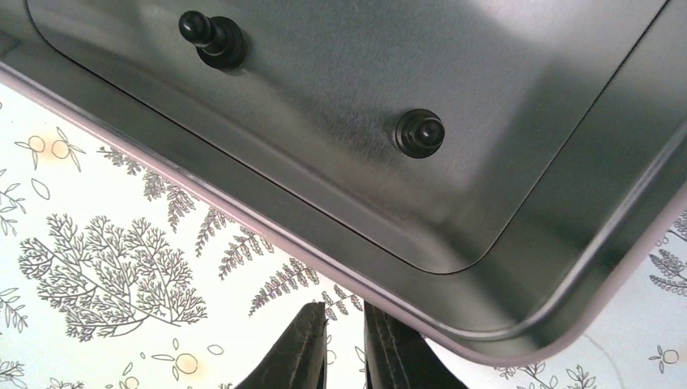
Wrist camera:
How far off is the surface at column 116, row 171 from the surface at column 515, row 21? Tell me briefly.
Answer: 149 millimeters
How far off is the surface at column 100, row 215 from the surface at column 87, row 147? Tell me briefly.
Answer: 26 millimeters
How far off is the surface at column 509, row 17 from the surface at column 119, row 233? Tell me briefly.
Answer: 159 millimeters
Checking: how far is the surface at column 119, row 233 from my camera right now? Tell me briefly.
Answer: Depth: 132 millimeters.
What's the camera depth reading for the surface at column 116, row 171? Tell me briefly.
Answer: Its depth is about 128 millimeters.
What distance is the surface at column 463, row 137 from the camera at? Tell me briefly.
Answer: Roughly 121 millimeters from the viewpoint.
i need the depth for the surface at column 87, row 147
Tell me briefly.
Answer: 127 millimeters from the camera.
